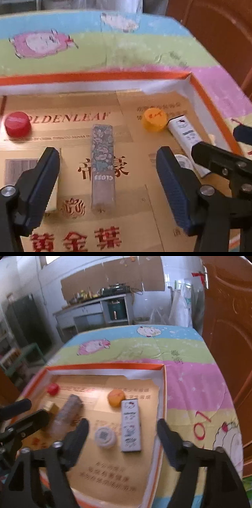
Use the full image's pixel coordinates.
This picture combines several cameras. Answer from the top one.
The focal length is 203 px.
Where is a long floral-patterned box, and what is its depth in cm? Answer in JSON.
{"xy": [102, 166], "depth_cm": 16.8}
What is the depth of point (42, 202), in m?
0.082
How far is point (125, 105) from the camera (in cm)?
25.4
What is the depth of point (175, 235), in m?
0.145
